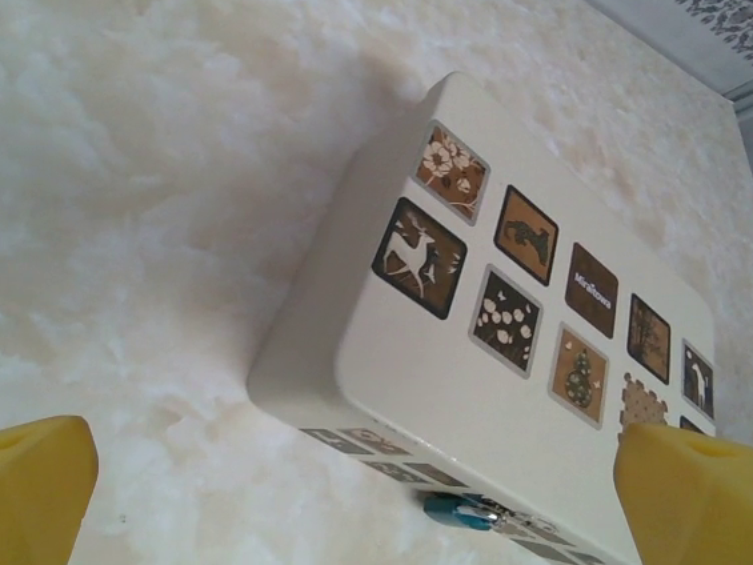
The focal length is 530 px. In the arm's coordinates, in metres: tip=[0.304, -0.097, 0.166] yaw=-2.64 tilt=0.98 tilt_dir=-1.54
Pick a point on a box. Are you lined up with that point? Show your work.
Box: at (473, 332)
Going straight down, the gripper lands at: (141, 455)
Error right in the image ≈ 0.104 m
Error up in the image ≈ 0.048 m
Image right, in the arm's axes = (cos(yaw), sin(yaw)) = (cos(-2.64), sin(-2.64)) = (-0.877, -0.481)
Image up, in the arm's axes = (-sin(yaw), cos(yaw)) = (0.481, -0.877)
Move = error right · image right + error up · image up = 0.104 · (-0.877, -0.481) + 0.048 · (0.481, -0.877) = (-0.068, -0.092) m
Goal = tip + move = (0.304, -0.097) + (-0.068, -0.092) = (0.236, -0.189) m
Length of the move = √((-0.068)² + (-0.092)²) = 0.114 m
Lined up (within 0.02 m)? 0.114 ≥ 0.02, so no
